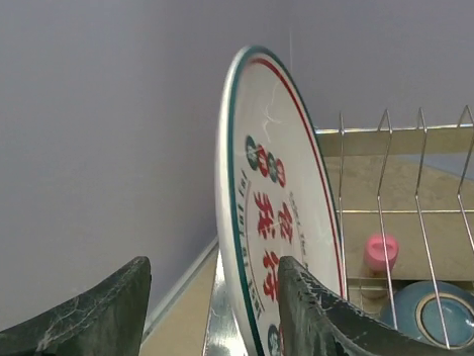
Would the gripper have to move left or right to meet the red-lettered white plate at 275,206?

right

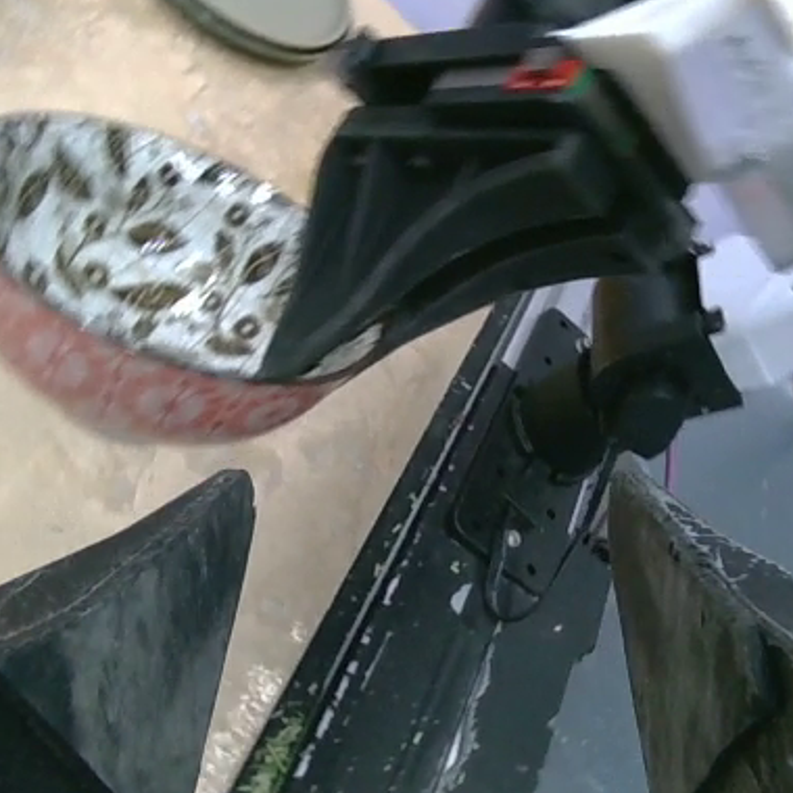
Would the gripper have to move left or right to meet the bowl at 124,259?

left

